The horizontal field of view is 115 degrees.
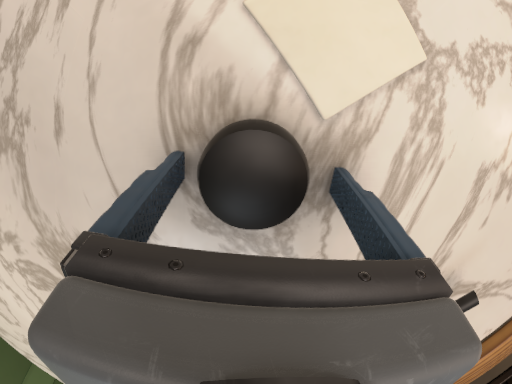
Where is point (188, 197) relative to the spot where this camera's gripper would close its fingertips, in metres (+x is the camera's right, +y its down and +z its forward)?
(-0.062, 0.021, 0.011)

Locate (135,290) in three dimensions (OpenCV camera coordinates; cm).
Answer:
(-3.3, 2.7, 6.1)

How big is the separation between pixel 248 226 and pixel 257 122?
79 millimetres

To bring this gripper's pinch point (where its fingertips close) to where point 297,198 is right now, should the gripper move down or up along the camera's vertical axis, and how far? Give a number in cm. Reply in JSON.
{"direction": "down", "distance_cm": 2.1}

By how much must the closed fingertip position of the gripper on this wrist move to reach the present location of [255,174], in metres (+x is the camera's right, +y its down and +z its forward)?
(-0.003, 0.005, -0.035)

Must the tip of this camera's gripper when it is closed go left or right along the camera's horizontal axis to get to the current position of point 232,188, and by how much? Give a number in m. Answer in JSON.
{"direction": "left", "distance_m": 0.019}

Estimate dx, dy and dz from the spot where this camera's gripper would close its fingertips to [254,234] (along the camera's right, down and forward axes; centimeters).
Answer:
(-0.4, 5.6, 2.8)

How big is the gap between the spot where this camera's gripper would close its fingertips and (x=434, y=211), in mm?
192

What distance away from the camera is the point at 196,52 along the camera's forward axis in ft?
0.546

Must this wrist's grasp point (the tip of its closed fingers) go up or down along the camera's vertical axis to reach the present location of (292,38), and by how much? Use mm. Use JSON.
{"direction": "up", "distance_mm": 93}

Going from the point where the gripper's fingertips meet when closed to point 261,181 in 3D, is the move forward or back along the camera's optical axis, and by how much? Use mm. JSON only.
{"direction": "back", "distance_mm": 32}

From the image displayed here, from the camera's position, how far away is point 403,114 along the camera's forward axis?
0.185 metres

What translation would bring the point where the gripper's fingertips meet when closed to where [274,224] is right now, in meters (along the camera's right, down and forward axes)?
(0.012, 0.042, -0.009)

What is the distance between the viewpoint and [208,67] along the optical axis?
17.2 cm

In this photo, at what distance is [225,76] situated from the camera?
17.5 centimetres

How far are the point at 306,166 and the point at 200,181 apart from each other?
7.7 cm

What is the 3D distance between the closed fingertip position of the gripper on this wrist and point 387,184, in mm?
118

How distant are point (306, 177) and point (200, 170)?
0.076 metres

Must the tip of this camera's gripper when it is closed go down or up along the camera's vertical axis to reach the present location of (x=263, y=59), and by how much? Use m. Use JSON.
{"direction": "up", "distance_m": 0.080}

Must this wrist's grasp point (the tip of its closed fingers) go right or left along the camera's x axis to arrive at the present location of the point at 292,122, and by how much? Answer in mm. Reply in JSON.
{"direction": "right", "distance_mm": 25}
